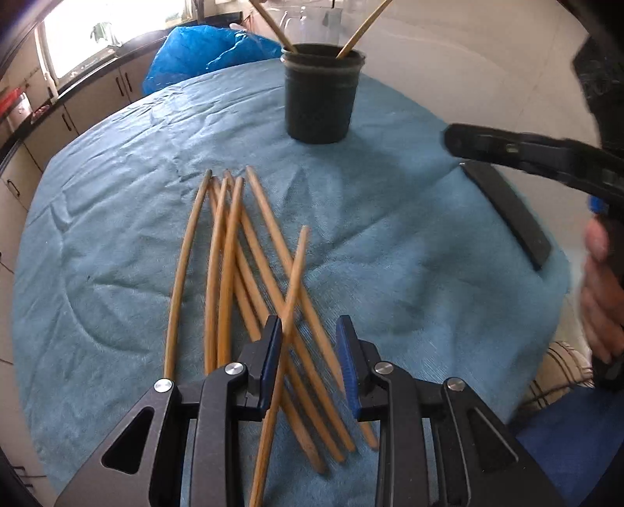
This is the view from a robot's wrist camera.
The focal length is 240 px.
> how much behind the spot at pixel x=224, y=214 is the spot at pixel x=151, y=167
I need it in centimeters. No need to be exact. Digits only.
4
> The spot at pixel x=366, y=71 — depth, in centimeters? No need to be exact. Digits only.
49
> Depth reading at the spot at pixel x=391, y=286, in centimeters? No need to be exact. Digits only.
16
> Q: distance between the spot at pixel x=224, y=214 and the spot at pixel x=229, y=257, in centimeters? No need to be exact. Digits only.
4
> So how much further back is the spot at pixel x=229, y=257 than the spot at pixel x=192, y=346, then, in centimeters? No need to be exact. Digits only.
2
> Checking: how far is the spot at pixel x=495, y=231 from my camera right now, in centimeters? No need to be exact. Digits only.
19
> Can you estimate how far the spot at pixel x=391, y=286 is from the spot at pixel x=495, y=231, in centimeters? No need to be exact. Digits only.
15
